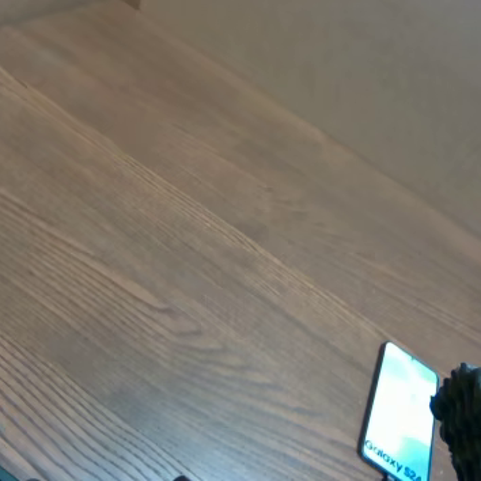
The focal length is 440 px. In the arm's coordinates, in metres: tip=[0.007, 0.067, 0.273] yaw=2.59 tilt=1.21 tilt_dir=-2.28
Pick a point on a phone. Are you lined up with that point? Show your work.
Phone: at (396, 446)
Where the gripper would land, going straight down: below the image
Gap right in the image ≈ 0.335 m
Gap up in the image ≈ 0.098 m
Image right, in the arm's axes = (cos(yaw), sin(yaw)) = (cos(2.59), sin(2.59)) = (-0.852, 0.524)
Image up, in the arm's axes = (-sin(yaw), cos(yaw)) = (-0.524, -0.852)
Move = gap right * image right + gap up * image up = 0.335 * (-0.852, 0.524) + 0.098 * (-0.524, -0.852) = (-0.337, 0.092) m
Target = tip + move = (0.007, 0.067) + (-0.337, 0.092) = (-0.330, 0.159) m
Length of the move = sqrt((-0.337)^2 + 0.092^2) = 0.349 m
Lined up (within 0.02 m)? 0.349 >= 0.02, so no
